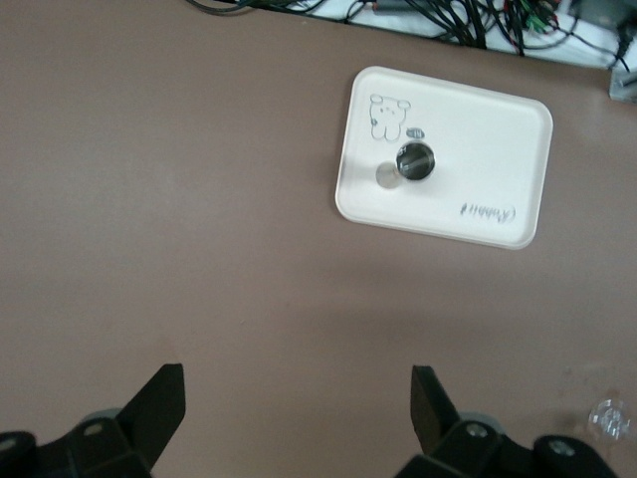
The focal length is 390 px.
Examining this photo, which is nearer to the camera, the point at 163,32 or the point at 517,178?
the point at 163,32

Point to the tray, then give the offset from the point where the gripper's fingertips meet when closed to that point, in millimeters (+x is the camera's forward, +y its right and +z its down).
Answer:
(478, 149), offset (408, 244, -202)

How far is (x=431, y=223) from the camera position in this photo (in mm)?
567

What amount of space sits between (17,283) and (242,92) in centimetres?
39.9

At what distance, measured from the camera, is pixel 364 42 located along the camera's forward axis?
55.3 cm

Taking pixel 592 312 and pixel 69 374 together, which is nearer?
pixel 69 374

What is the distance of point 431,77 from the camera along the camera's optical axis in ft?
1.849

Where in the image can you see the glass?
[607,419]

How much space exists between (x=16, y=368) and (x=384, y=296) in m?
0.515

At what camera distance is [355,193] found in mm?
554

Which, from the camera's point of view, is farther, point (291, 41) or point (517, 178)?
point (517, 178)

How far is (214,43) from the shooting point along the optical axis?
0.531 m

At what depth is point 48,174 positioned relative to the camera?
51.3 centimetres

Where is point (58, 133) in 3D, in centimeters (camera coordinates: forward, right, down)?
(51.3, -35.3, -14.7)

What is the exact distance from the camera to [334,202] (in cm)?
55.5

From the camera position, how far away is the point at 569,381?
1.973 ft

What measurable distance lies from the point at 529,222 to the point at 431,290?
0.183 m

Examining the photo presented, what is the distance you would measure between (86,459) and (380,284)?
0.494 metres

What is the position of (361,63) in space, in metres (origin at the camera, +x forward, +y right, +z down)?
(0.553, 0.058, -0.259)
